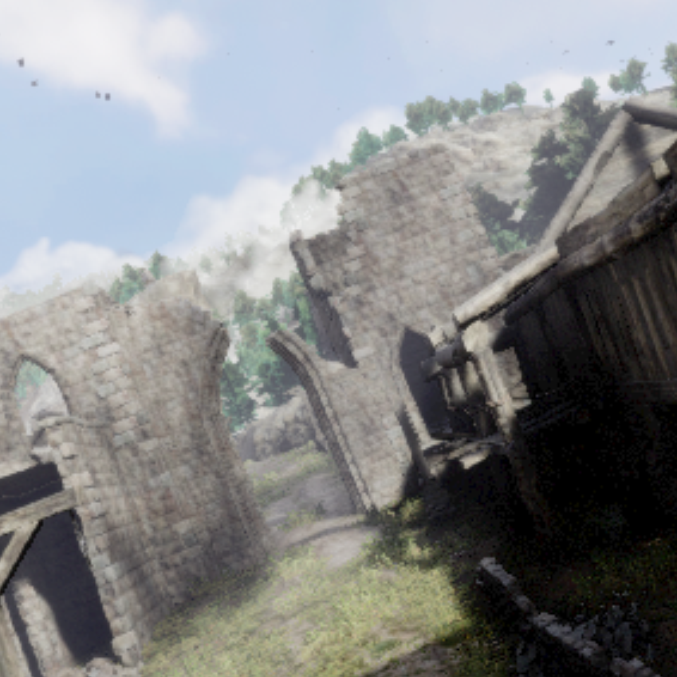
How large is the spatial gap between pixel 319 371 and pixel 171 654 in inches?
412

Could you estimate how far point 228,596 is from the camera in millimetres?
21571

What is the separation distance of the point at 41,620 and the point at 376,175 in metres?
17.8

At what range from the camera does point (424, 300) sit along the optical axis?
2652 centimetres

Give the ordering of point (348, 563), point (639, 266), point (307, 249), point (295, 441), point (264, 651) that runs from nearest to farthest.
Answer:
point (639, 266) → point (264, 651) → point (348, 563) → point (307, 249) → point (295, 441)

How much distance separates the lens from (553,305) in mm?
15839

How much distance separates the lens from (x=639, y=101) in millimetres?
19332

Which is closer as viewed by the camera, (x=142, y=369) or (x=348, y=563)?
(x=348, y=563)

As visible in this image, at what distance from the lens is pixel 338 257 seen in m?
32.4

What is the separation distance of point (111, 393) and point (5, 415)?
333 cm

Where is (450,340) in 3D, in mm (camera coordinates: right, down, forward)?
(2494, 77, 16714)

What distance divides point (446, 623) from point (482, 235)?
16.7 m

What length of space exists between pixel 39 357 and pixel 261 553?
9.60 metres

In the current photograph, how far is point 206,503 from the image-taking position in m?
25.0

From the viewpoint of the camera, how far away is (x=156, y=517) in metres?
24.5

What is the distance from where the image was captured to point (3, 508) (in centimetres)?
2293

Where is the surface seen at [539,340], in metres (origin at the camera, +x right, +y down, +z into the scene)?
(4.75, 0.08, 17.81)

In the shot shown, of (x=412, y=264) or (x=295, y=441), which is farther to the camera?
(x=295, y=441)

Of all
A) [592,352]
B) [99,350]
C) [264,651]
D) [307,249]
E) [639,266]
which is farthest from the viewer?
[307,249]

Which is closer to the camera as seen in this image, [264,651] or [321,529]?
[264,651]

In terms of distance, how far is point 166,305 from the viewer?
26.1 m

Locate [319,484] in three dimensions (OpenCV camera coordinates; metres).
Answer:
(-0.84, 6.90, 35.79)

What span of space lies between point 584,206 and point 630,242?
8583mm
